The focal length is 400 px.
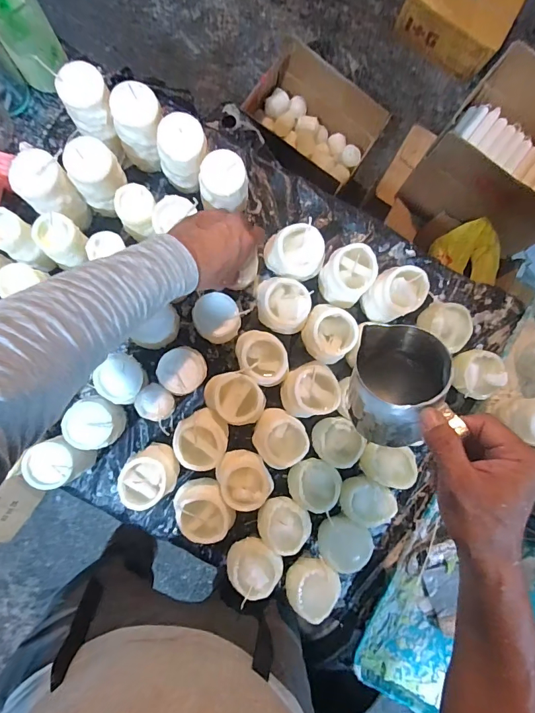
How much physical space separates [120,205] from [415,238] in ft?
2.934

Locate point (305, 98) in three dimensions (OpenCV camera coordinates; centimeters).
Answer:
(11.3, -75.6, 120.7)

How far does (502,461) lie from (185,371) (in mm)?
357

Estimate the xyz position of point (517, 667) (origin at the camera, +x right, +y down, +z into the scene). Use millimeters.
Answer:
(197, 245, 307)

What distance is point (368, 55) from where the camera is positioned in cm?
140.9

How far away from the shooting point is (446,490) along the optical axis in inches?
12.02

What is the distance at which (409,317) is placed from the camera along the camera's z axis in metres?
0.632

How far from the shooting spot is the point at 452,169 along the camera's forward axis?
3.111ft

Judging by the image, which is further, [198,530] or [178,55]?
[178,55]

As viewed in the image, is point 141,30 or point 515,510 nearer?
point 515,510

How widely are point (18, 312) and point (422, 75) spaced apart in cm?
164.0

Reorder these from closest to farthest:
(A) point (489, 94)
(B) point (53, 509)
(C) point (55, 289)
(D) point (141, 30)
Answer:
(C) point (55, 289), (A) point (489, 94), (B) point (53, 509), (D) point (141, 30)

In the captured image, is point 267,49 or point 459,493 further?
point 267,49

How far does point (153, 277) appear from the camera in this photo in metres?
0.379

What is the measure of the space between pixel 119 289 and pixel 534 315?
628mm

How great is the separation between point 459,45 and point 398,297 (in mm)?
1235

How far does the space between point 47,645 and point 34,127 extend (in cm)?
71.7

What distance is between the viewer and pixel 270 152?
100.5cm

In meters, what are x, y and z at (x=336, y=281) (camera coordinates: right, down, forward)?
(0.093, -0.100, 0.542)

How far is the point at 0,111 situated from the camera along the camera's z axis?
57.7cm

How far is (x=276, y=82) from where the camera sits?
1.219 meters

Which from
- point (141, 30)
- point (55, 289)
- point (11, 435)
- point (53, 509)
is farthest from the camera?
point (141, 30)

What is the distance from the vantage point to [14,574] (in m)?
1.203
